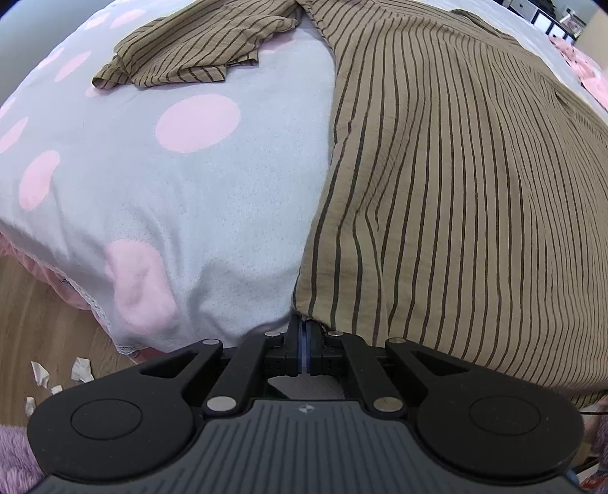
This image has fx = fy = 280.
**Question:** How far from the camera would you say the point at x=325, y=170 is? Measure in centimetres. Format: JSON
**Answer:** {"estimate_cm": 19.0}

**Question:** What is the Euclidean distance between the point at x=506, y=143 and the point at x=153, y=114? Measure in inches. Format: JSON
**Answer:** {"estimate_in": 13.0}

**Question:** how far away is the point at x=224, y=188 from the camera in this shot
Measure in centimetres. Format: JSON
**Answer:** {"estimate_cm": 17.9}

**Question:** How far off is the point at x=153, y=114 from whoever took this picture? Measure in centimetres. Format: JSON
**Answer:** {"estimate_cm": 20.2}

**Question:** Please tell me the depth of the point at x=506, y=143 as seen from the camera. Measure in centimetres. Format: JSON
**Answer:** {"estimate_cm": 20.8}

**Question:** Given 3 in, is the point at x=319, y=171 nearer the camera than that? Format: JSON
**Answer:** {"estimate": false}

